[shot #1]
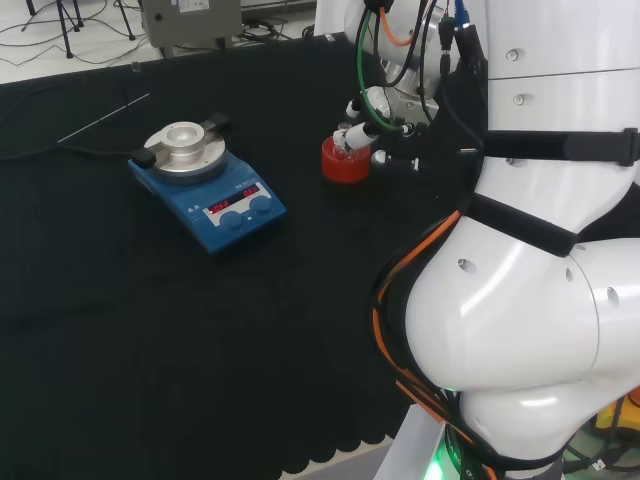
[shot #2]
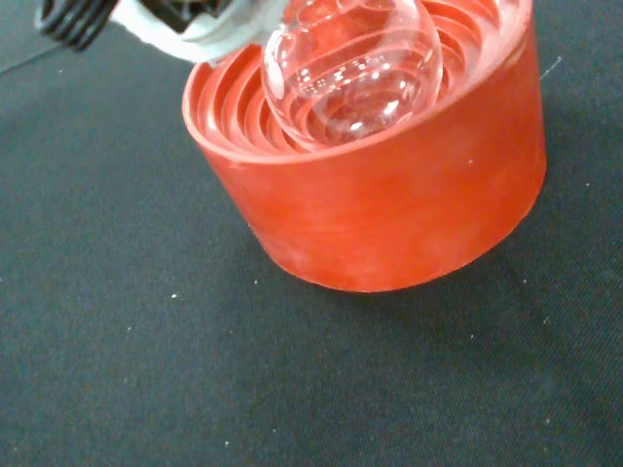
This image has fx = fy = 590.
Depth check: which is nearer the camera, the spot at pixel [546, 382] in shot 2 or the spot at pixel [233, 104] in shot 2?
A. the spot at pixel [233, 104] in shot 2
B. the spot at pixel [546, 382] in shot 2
B
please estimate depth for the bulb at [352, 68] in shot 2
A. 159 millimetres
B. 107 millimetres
A
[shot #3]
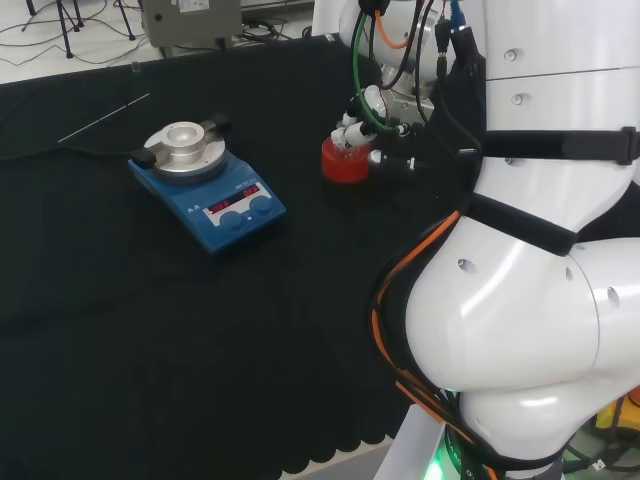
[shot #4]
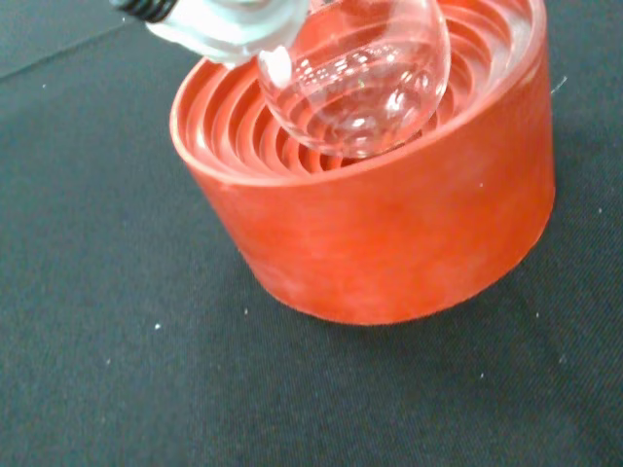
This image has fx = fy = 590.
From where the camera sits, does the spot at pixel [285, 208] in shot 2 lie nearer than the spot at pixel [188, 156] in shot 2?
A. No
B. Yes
B
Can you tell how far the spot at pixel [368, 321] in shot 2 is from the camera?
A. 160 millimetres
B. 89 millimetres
A
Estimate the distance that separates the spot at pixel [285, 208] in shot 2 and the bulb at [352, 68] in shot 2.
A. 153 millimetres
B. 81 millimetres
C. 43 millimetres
C
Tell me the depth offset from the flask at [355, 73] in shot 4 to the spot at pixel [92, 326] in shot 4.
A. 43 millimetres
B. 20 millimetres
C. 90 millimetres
A
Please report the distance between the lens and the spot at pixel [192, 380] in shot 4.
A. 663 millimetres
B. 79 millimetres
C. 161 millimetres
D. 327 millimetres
C
